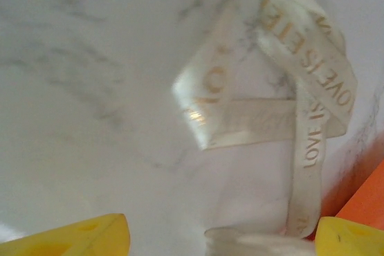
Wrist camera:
1. fingers to the ribbon @ 311,129 how far
Options: 212 mm | 412 mm | 109 mm
109 mm
